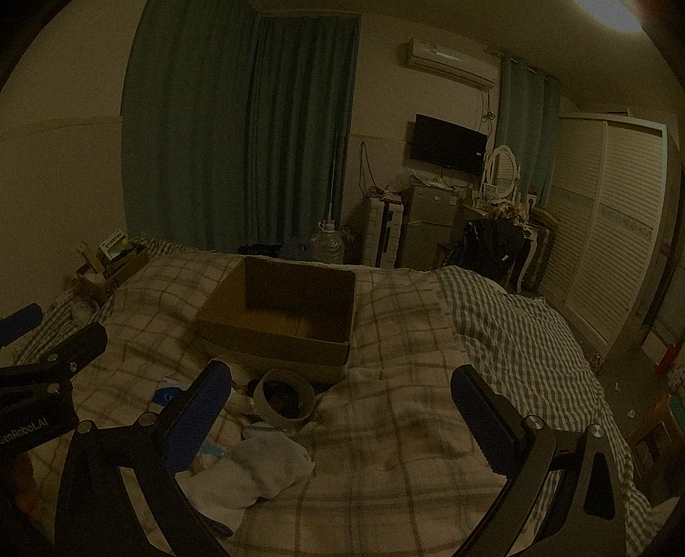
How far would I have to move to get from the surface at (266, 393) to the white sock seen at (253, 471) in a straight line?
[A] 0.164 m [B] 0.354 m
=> A
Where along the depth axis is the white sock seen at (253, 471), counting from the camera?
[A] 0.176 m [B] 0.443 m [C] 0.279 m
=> A
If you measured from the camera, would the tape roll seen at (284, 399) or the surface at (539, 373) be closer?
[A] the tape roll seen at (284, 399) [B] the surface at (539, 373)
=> A
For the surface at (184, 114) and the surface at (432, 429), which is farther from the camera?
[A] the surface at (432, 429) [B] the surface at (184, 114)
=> B
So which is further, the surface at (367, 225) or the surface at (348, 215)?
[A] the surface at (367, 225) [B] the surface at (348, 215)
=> B
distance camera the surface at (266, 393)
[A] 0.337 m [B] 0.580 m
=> A
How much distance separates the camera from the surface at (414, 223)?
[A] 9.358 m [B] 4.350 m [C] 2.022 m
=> C
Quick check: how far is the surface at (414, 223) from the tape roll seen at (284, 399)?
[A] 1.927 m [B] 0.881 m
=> A
